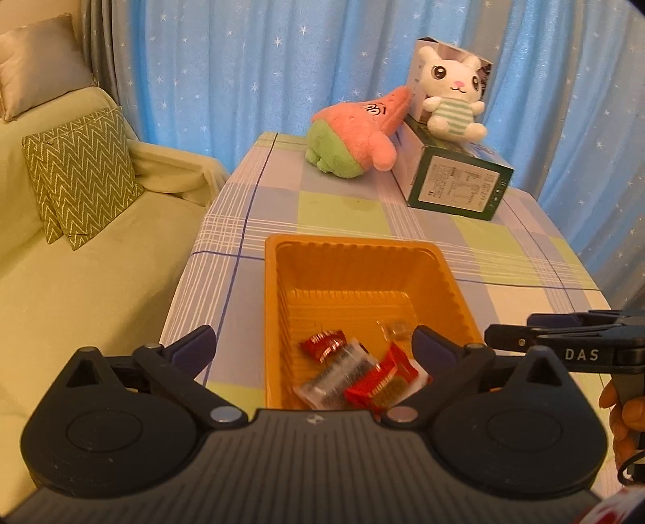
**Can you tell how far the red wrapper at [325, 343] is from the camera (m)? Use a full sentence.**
The distance between the lens and the red wrapper at [325, 343] is 0.297 m.

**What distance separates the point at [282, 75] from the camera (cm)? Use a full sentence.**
Seen from the camera, the point at [282, 75] lies at a depth of 78.5 cm.

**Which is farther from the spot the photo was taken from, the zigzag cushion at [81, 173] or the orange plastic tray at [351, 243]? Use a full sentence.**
Depth comparison of the zigzag cushion at [81, 173] and the orange plastic tray at [351, 243]: the farther is the zigzag cushion.

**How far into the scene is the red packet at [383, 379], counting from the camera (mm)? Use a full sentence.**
In camera coordinates, the red packet at [383, 379] has a depth of 244 mm.

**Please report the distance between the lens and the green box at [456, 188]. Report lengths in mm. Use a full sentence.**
Along the camera's viewing axis, the green box at [456, 188] is 509 mm out.

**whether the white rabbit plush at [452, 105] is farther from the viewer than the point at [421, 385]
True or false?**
True.

